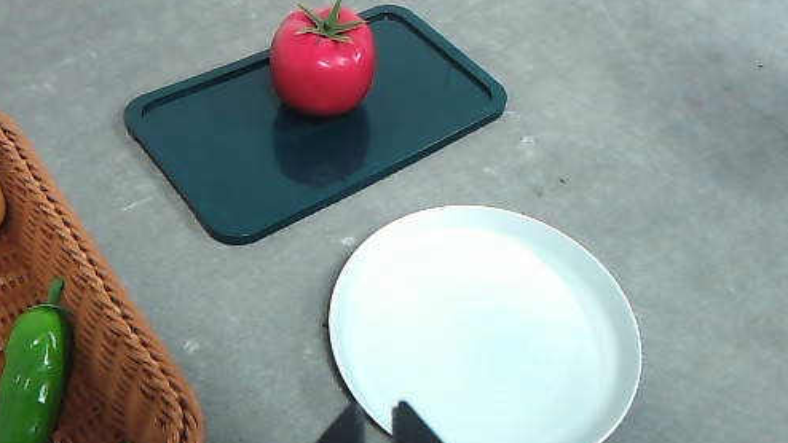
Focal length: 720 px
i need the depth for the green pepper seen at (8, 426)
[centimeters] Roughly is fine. 35 cm.
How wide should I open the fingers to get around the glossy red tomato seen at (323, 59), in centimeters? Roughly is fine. 8 cm.
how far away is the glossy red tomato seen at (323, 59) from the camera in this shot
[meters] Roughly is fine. 0.51 m.
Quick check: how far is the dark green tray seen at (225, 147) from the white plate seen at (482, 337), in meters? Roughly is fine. 0.23 m.
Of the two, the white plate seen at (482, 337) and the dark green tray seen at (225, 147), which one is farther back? The dark green tray.
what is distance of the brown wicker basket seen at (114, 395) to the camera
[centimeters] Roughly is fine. 38 cm.
